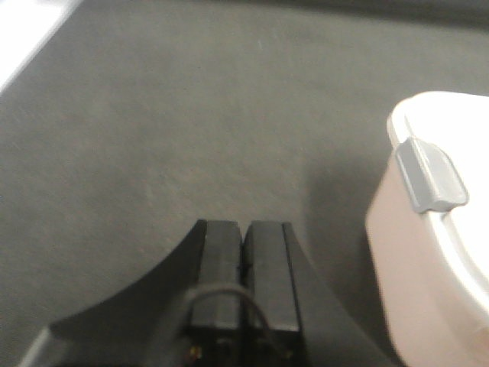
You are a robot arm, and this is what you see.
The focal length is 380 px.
- the grey latch depth from viewpoint (inches): 10.2
- the grey latch width, estimated (inches): 1.4
- the grey latch ↔ the bin distance (inches): 3.2
